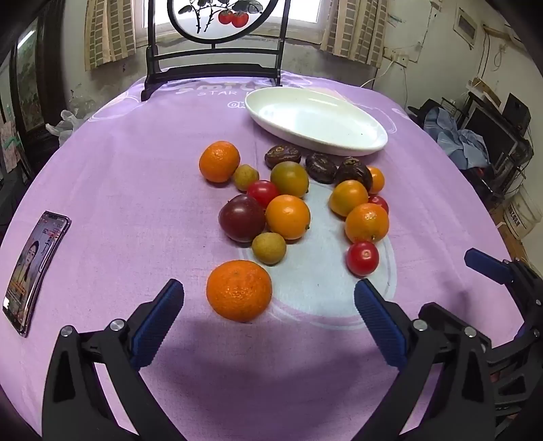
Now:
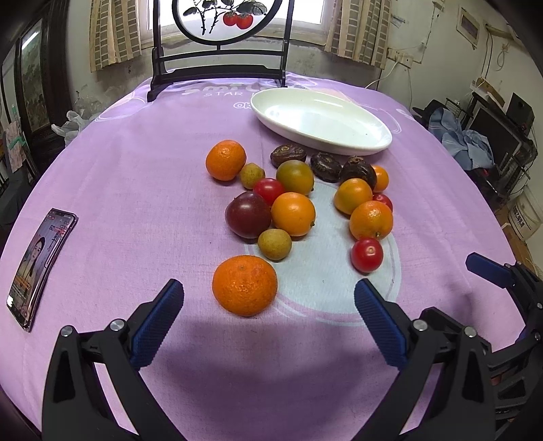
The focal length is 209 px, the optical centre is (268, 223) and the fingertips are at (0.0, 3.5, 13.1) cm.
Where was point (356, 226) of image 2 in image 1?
[352, 229]
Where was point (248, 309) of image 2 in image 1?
[243, 315]
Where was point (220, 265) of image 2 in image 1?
[214, 270]
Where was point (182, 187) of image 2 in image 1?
[174, 189]
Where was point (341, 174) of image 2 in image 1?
[337, 175]
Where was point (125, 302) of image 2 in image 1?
[118, 307]
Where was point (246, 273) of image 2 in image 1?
[240, 278]
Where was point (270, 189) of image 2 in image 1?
[264, 192]
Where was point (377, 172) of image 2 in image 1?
[373, 173]
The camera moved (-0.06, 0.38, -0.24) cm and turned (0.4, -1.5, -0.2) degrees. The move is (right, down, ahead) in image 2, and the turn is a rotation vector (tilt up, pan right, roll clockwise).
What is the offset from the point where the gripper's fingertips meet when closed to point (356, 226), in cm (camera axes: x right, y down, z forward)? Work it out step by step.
In image 1: (352, 229)
Lens distortion: small
Corrected for the turn = (352, 229) rotated by (-0.4, 1.5, 0.2) degrees = (358, 231)
Shift in y = 231 - 226 = 5 px, too small to triangulate
Estimated depth: about 17.7 cm
Right of the camera: about 8.0 cm
Down from the camera: about 0.3 cm
From the fingertips = (right, down, depth) - fingertips = (8.0, 0.3, 17.7) - (0.0, 3.5, 13.1) = (8.0, -3.2, 4.6) cm
Would closing now pinch that exact spot? no
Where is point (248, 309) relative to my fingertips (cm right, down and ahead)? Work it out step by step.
In image 1: (243, 315)
Lens distortion: small
Corrected for the turn = (243, 315) rotated by (-0.4, 1.5, 0.2) degrees = (248, 316)
Shift in y = 316 - 309 = 7 px, too small to triangulate
Estimated depth: about 12.2 cm
Right of the camera: about -1.2 cm
Down from the camera: about 5.4 cm
From the fingertips = (right, down, depth) - fingertips = (-1.2, 5.4, 12.2) - (0.0, 3.5, 13.1) = (-1.2, 1.9, -0.9) cm
Would closing now pinch that exact spot? maybe
